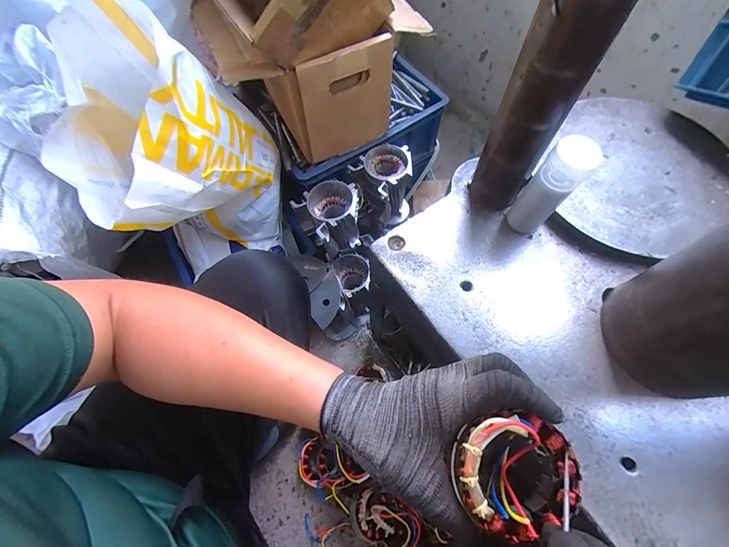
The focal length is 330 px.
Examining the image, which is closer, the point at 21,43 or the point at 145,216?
the point at 145,216

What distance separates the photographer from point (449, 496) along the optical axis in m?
0.225

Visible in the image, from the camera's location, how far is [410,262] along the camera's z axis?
41.0 cm

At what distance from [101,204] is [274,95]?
0.314 metres

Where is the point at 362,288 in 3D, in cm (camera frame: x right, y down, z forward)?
(-0.5, 3.4, 71.3)

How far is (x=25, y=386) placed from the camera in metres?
0.222

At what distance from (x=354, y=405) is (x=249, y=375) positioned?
0.095 meters

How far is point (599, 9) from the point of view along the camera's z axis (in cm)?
23.2

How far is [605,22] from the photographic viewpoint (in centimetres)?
23.9

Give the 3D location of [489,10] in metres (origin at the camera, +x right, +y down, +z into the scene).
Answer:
(0.344, -0.721, 0.898)

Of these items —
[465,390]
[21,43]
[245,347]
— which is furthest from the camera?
[21,43]

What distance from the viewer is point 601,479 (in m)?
0.306

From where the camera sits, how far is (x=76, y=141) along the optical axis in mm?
433

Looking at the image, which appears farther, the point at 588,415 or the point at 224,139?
the point at 224,139

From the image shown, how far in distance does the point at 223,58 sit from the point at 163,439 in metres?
0.525

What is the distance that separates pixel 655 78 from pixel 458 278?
727 millimetres

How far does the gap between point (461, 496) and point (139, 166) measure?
1.572ft

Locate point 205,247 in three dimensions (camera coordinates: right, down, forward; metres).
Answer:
(-0.362, -0.059, 0.743)

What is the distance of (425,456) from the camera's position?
0.230 metres

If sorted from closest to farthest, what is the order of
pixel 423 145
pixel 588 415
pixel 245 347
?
pixel 245 347
pixel 588 415
pixel 423 145

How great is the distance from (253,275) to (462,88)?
1085 mm

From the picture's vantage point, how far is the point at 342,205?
0.703 metres

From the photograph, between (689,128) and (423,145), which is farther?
(423,145)
